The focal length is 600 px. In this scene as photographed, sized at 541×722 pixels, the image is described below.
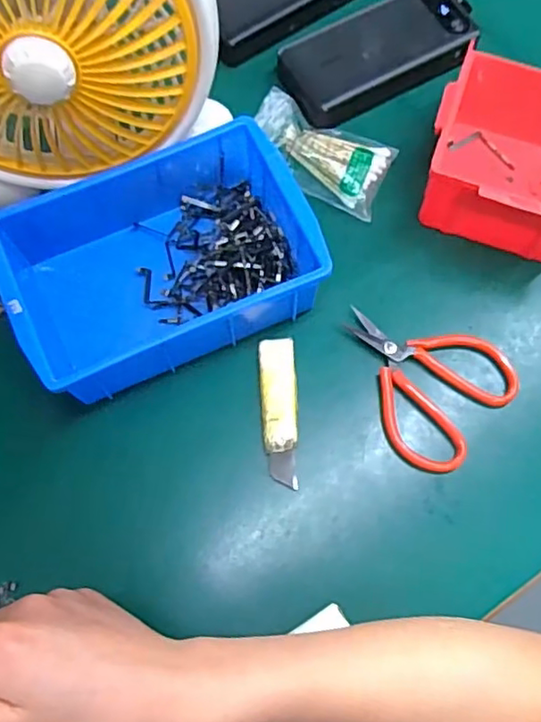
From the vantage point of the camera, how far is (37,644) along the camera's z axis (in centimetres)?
25.9

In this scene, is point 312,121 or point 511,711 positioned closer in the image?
point 511,711

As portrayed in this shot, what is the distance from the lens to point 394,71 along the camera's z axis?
50.2 cm

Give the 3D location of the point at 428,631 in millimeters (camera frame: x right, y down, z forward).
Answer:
(90, 155, 329)

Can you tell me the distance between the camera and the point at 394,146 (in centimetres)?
49.3

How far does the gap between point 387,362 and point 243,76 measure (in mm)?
294

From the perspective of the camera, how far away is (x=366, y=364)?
0.43 m

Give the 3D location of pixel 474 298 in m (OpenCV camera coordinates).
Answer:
(0.157, -0.045, 0.466)

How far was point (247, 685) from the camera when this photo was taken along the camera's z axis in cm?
27.7

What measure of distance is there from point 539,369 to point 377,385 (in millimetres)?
131

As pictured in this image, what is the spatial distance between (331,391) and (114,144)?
22.8cm

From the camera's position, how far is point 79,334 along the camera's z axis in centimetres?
43.8

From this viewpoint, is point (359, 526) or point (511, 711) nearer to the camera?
point (511, 711)

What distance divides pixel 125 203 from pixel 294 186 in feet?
0.43

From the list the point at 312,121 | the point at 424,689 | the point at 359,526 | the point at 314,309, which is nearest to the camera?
the point at 424,689

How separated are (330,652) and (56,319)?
29.3 centimetres

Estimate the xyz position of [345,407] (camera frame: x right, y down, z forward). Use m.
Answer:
(0.053, 0.035, 0.423)

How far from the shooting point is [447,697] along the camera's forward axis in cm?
29.7

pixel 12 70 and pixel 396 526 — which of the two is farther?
pixel 396 526

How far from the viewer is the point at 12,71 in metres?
0.36

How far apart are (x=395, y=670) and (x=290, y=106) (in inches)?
16.02

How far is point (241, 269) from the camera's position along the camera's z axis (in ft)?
1.44

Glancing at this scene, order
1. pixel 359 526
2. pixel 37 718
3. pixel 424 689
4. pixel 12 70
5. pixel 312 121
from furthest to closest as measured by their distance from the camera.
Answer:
1. pixel 312 121
2. pixel 359 526
3. pixel 12 70
4. pixel 424 689
5. pixel 37 718
